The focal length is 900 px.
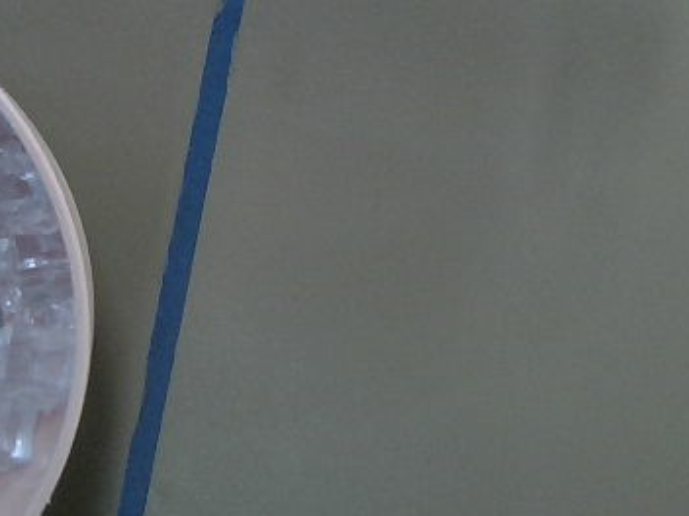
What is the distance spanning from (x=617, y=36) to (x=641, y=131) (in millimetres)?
38

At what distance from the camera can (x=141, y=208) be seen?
1.129 feet

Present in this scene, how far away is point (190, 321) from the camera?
34.9cm

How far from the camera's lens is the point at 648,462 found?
1.195 ft

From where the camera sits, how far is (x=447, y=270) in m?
0.353

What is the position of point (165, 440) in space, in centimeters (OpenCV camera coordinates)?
(-6.9, 7.0, 35.3)

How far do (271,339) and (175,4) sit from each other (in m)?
0.134

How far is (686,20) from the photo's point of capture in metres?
0.349

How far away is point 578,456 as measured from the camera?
0.363 m

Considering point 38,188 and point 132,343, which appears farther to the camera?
point 132,343

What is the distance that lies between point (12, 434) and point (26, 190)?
8.0 cm

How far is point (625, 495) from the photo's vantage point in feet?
1.197

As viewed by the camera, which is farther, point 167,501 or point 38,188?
point 167,501

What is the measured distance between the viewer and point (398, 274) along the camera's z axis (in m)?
0.352

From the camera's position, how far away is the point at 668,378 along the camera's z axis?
1.187ft

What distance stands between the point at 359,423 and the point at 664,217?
142 millimetres

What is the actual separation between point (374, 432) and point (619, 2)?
191 millimetres

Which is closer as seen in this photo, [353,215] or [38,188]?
[38,188]

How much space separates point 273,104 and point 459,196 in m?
0.080

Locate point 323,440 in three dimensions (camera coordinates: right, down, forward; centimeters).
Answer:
(-0.8, 7.0, 35.6)

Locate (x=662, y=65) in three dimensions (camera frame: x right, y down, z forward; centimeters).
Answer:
(12.3, -7.5, 35.0)
